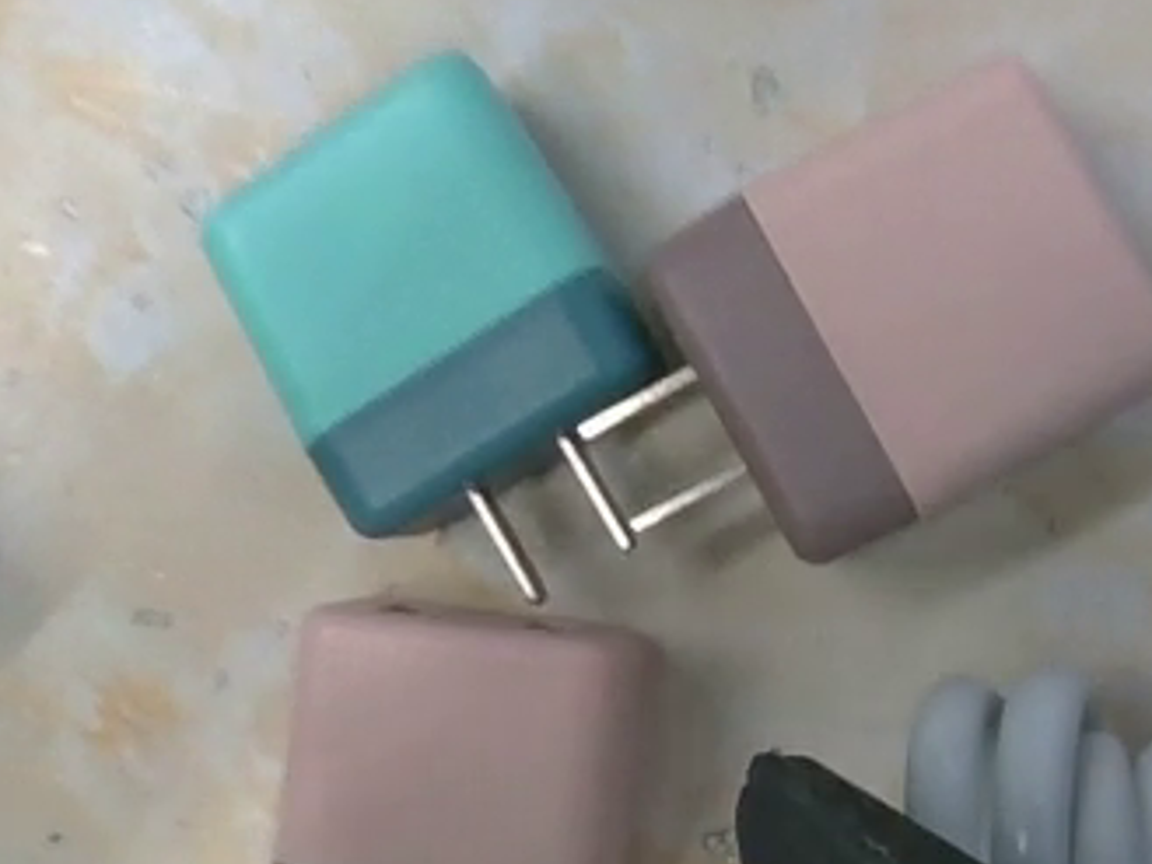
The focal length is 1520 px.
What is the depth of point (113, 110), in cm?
21.3
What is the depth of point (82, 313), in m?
0.22
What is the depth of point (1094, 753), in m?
0.16
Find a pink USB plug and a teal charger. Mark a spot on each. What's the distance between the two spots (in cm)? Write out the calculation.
Pink USB plug: pixel (474, 715), depth ≈ 17.8 cm
Teal charger: pixel (411, 264), depth ≈ 17.5 cm
Offset across the image ≈ 5.3 cm
Depth offset = 17.8 - 17.5 = 0.3 cm
Straight-line distance = √(offset across the image² + depth offset²) = √(5.3² + 0.3²) = 5.3 cm
